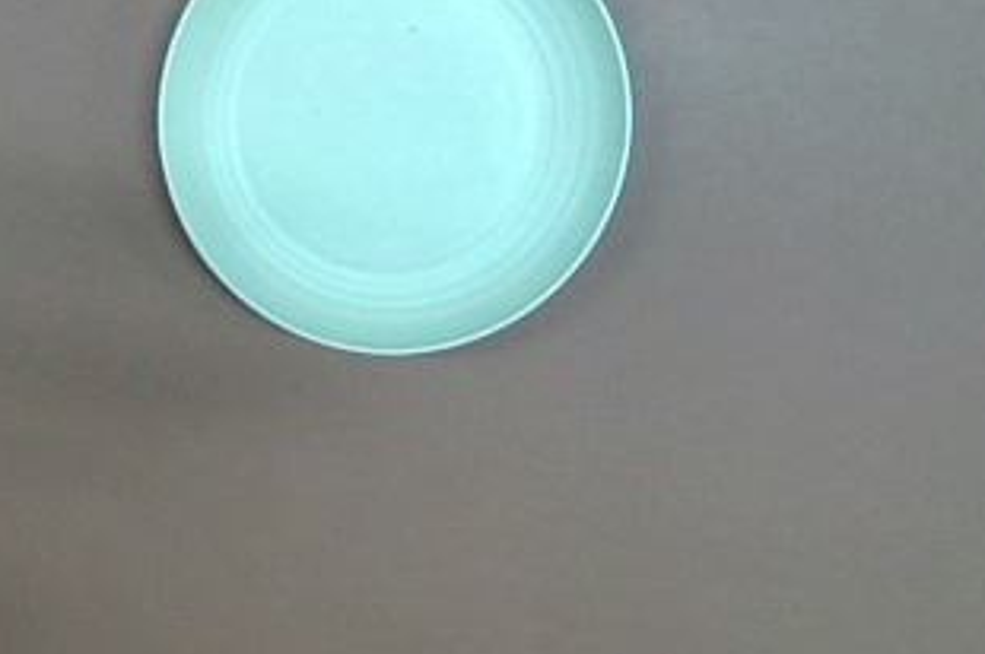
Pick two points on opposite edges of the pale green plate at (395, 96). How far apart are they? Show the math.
True size ≈ 22.5 cm
Edge pixels: (160, 119), (630, 119)
Apparent size = 630 - 160 = 470 px
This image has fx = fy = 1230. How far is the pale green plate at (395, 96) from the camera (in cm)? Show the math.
Distance from the camera = focal length · true size / apparent size = 1230 · 22.5 / 470 = 58.9 cm
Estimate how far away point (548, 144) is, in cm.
60.0
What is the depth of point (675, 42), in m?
0.598
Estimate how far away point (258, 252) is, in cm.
60.9
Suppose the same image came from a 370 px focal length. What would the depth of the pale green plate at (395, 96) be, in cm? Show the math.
Distance from the camera = focal length · true size / apparent size = 370 · 22.5 / 470 = 17.7 cm
